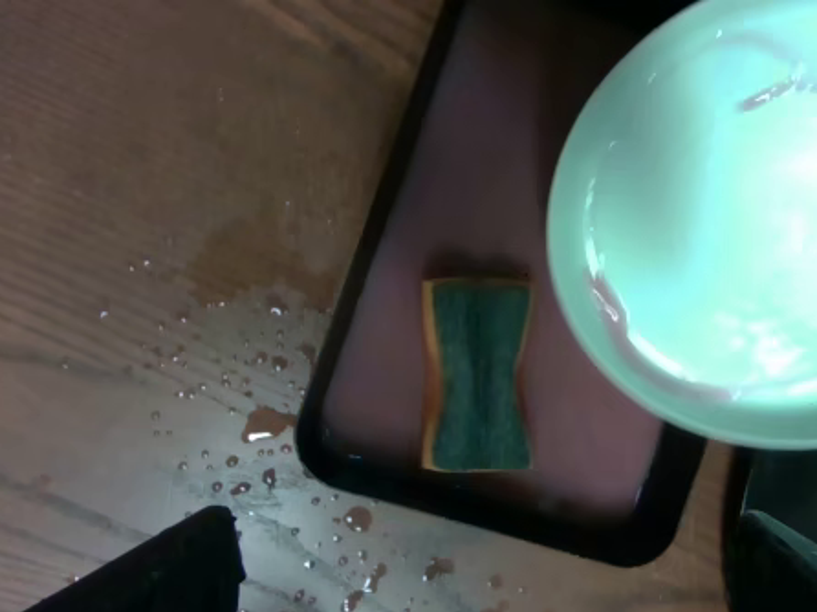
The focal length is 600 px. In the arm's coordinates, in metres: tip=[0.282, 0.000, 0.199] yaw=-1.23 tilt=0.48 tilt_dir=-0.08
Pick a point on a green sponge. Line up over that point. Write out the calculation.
Green sponge: pixel (473, 308)
Going straight down, the gripper lands at: (397, 389)
Gap right in the image ~ 0.034 m
Gap up in the image ~ 0.041 m
Image right, in the arm's axes = (cos(yaw), sin(yaw)) = (cos(-1.23), sin(-1.23)) = (0.334, -0.942)
Image up, in the arm's axes = (-sin(yaw), cos(yaw)) = (0.942, 0.334)
Move = gap right * image right + gap up * image up = 0.034 * (0.334, -0.942) + 0.041 * (0.942, 0.334) = (0.050, -0.018) m
New position = tip + move = (0.282, 0.000) + (0.050, -0.018) = (0.332, -0.018) m
Distance to move = sqrt(0.050**2 + (-0.018)**2) = 0.053 m
Lined up before the move (within 0.02 m)? 0.053 >= 0.02, so no
